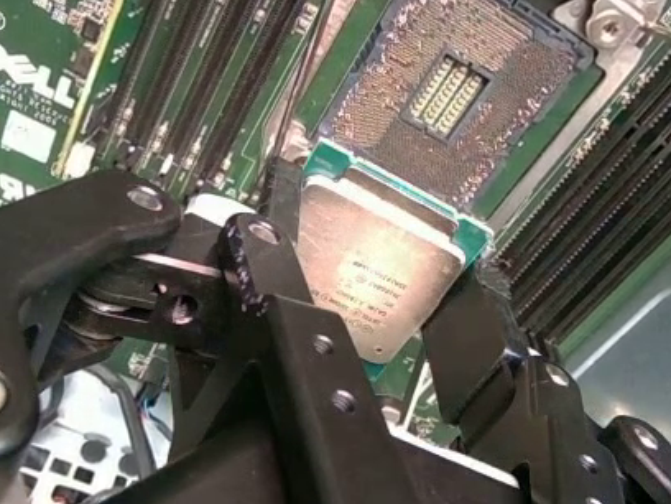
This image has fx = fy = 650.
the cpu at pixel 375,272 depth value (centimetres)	15
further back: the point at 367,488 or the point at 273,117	point at 273,117
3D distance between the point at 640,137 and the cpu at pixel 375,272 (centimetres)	9
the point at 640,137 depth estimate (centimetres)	18
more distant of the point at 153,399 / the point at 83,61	point at 153,399
